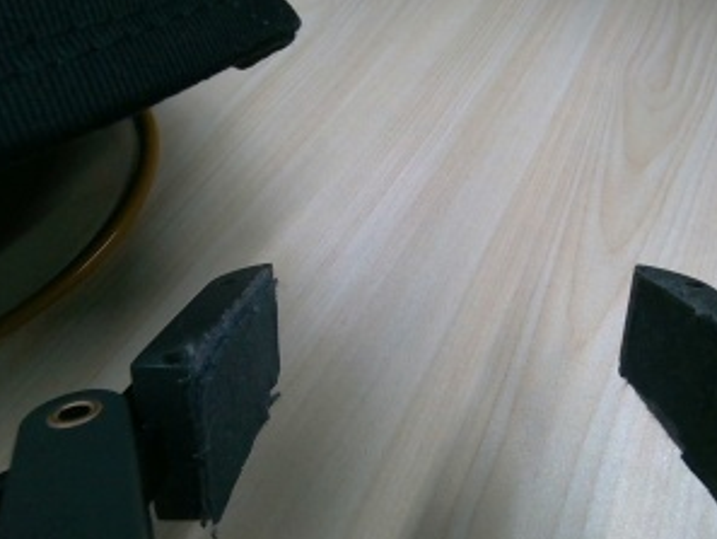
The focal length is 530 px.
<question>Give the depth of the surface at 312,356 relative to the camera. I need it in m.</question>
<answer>Approx. 0.157 metres</answer>
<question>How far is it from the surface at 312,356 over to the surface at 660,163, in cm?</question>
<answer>Approx. 15.1 centimetres</answer>
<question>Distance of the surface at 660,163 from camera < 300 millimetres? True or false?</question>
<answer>True</answer>
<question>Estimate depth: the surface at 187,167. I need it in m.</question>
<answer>Approx. 0.202 metres</answer>
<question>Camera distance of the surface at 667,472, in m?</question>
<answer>Approx. 0.131 metres</answer>
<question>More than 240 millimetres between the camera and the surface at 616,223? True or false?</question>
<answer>False</answer>
